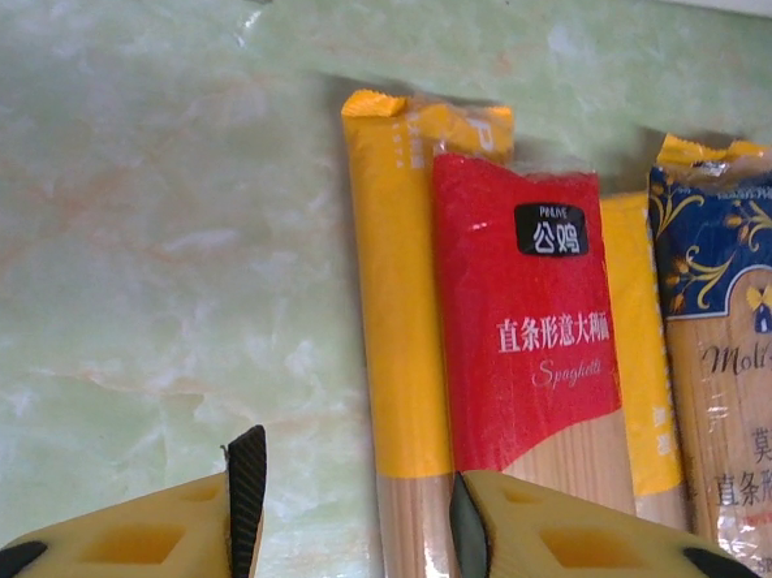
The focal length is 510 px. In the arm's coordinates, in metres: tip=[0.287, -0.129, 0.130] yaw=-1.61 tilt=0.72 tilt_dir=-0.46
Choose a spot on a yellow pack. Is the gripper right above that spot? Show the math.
Yellow pack: at (395, 134)
Going straight down, the gripper lands at: (263, 414)
Offset right in the picture ≈ 0.043 m
Offset up in the picture ≈ 0.112 m
Picture right, in the arm's axes = (cos(yaw), sin(yaw)) = (cos(-1.61), sin(-1.61)) = (-0.039, -0.999)
Picture up, in the arm's axes = (-sin(yaw), cos(yaw)) = (0.999, -0.039)
Move = offset right · picture right + offset up · picture up = 0.043 · (-0.039, -0.999) + 0.112 · (0.999, -0.039) = (0.110, -0.047) m
New position = tip + move = (0.287, -0.129) + (0.110, -0.047) = (0.397, -0.176) m
Distance to move = √(0.110² + (-0.047)²) = 0.120 m
Lined up (within 0.02 m)? 0.120 ≥ 0.02, so no
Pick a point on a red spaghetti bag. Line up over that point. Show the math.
Red spaghetti bag: at (525, 293)
Going straight down, the gripper lands at: (263, 414)
Offset right in the picture ≈ 0.085 m
Offset up in the picture ≈ 0.046 m
Picture right, in the arm's axes = (cos(yaw), sin(yaw)) = (cos(-1.61), sin(-1.61)) = (-0.039, -0.999)
Picture up, in the arm's axes = (-sin(yaw), cos(yaw)) = (0.999, -0.039)
Move = offset right · picture right + offset up · picture up = 0.085 · (-0.039, -0.999) + 0.046 · (0.999, -0.039) = (0.043, -0.087) m
New position = tip + move = (0.287, -0.129) + (0.043, -0.087) = (0.330, -0.216) m
Distance to move = √(0.043² + (-0.087)²) = 0.097 m
Lined up before moving (within 0.02 m)? 0.097 ≥ 0.02, so no
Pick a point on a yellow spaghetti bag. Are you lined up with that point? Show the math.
Yellow spaghetti bag: at (629, 247)
Going straight down, the gripper lands at: (263, 414)
Offset right in the picture ≈ 0.161 m
Offset up in the picture ≈ 0.076 m
Picture right, in the arm's axes = (cos(yaw), sin(yaw)) = (cos(-1.61), sin(-1.61)) = (-0.039, -0.999)
Picture up, in the arm's axes = (-sin(yaw), cos(yaw)) = (0.999, -0.039)
Move = offset right · picture right + offset up · picture up = 0.161 · (-0.039, -0.999) + 0.076 · (0.999, -0.039) = (0.070, -0.164) m
New position = tip + move = (0.287, -0.129) + (0.070, -0.164) = (0.357, -0.293) m
Distance to move = √(0.070² + (-0.164)²) = 0.178 m
Lined up (within 0.02 m)? 0.178 ≥ 0.02, so no
